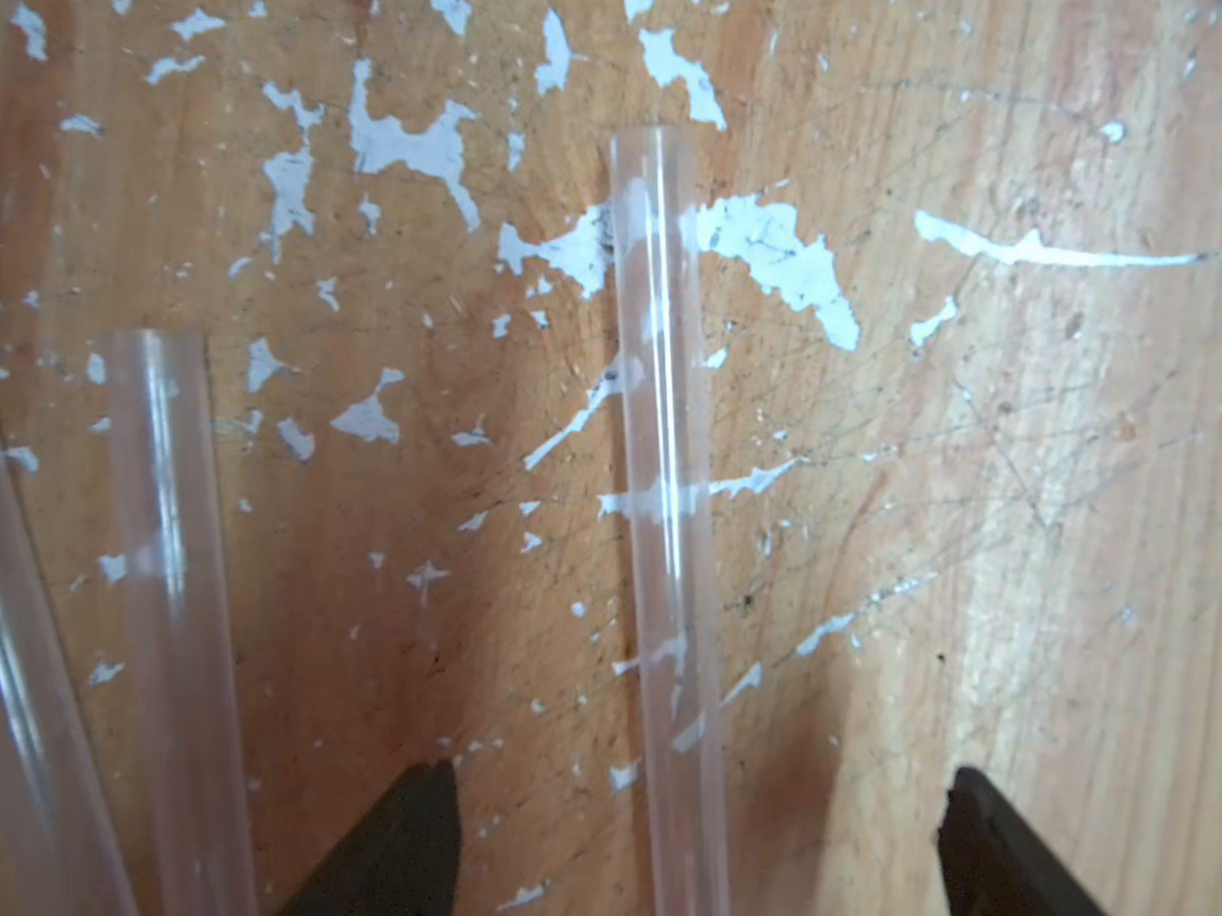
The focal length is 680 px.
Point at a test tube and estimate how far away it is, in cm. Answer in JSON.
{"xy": [651, 155], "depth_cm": 12.4}
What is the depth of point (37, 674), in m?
0.139
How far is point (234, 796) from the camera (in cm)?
13.7
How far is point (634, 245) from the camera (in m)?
0.126
